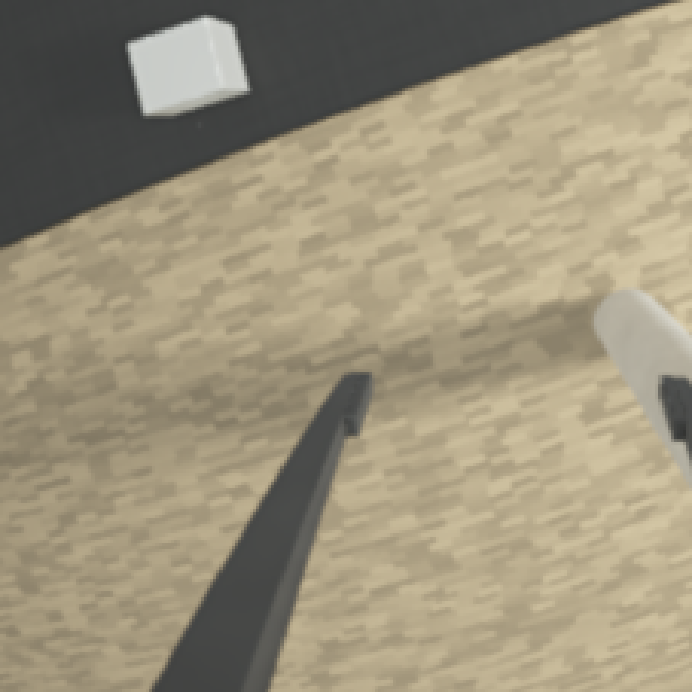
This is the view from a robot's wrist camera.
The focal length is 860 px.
The distance separating pixel <214, 10> and the block at <187, 65> is roughly 2.0 inches.
In camera coordinates, the block at <187, 65> has a depth of 13.5 inches.
The depth of pixel <214, 10> is 14.9 inches.
The real-world distance between pixel <492, 169> and pixel <495, 181> is approximately 0.6 inches.
